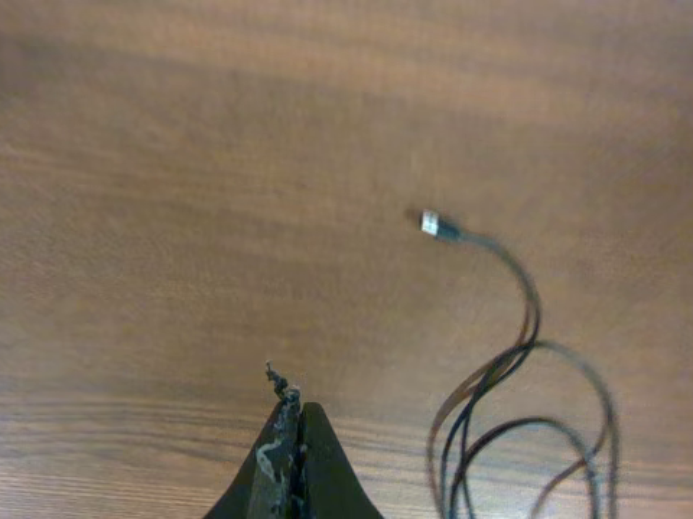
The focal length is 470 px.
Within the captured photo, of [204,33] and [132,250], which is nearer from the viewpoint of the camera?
[132,250]

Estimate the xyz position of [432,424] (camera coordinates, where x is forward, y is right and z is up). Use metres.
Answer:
(0.323, 0.058, -0.112)

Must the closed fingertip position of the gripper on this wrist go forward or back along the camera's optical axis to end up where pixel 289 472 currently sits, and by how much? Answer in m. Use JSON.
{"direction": "back", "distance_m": 0.030}

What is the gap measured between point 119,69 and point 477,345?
1.038 ft

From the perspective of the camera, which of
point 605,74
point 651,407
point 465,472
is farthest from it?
point 605,74

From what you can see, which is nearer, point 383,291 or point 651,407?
point 383,291

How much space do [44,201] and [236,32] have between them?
179 millimetres

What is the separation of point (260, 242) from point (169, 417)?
12.7 centimetres

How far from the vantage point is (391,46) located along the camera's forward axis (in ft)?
1.18

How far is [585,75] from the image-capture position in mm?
392

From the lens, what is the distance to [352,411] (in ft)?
1.03

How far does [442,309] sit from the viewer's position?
337mm

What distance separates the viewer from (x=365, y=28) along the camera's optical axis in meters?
0.36

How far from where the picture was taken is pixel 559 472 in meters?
0.34

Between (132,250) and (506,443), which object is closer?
(132,250)

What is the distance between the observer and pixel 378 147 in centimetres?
34.5

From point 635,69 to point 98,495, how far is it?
50.9cm

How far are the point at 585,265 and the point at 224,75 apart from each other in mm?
301

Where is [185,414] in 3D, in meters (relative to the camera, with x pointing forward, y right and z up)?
(0.290, -0.102, -0.099)

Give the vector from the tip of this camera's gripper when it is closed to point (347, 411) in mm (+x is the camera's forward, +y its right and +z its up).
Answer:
(217, 9, -67)

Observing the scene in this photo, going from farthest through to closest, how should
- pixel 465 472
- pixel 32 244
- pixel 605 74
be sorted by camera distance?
pixel 605 74 → pixel 465 472 → pixel 32 244

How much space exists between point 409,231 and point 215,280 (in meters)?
0.14

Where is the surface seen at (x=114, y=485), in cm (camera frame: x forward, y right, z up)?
(27.5, -14.2, -13.9)

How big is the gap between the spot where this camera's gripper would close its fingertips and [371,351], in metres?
0.23

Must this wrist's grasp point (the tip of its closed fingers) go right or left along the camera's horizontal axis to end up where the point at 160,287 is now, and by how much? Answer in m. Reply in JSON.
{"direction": "left", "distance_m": 0.113}

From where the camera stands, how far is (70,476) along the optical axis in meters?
0.27

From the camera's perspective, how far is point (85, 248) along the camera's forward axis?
0.29 m
